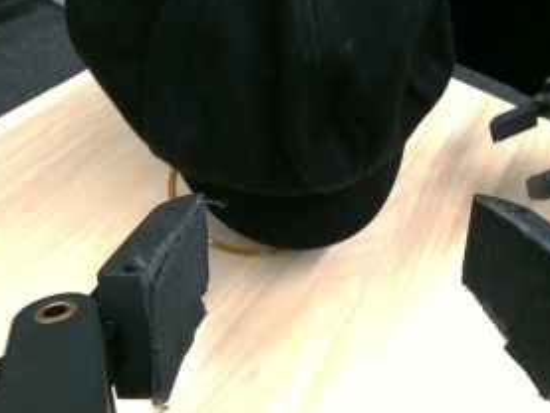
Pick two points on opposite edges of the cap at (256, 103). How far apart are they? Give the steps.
True span ≈ 17.9 cm
Edges: (114, 103), (435, 103)
Span in pixels = 435 − 114 = 321 px
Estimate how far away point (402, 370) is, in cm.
30.4
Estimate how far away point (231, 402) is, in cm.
28.0
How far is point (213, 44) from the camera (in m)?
0.192
